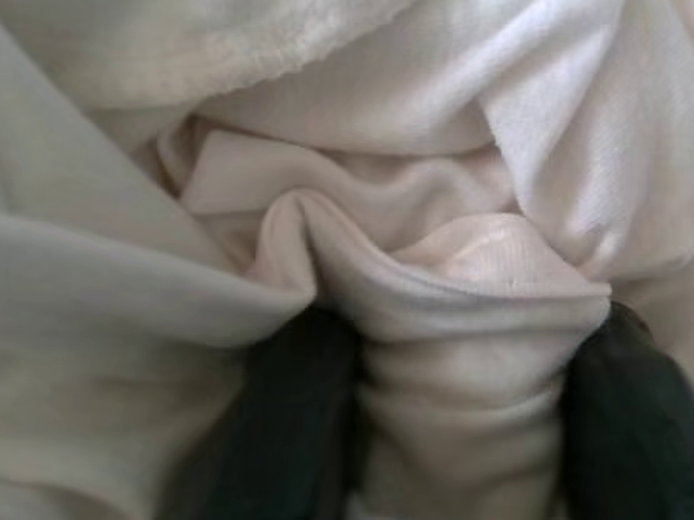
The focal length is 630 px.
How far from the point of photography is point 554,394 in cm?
7.5

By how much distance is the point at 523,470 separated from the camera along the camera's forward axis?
3.00 inches

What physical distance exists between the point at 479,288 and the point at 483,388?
13 millimetres

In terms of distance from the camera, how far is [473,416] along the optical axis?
75 mm

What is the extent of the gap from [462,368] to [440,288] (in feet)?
0.04

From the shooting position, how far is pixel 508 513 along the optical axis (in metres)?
0.08

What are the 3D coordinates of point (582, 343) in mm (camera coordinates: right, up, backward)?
(30, -11, -76)

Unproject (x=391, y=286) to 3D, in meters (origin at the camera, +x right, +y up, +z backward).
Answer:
(0.005, -0.003, -0.073)

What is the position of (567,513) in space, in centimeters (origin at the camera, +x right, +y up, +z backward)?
(2.8, -3.3, -7.6)

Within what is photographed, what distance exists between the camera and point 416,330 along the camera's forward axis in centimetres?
7.5

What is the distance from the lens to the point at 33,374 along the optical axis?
75mm

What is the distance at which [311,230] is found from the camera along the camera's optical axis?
0.08 metres

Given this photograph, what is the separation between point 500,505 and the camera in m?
0.08

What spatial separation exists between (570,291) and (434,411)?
22 millimetres

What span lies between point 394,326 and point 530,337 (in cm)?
1.7

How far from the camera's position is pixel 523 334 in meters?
0.07

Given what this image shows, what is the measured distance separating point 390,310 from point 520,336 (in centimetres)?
1.6
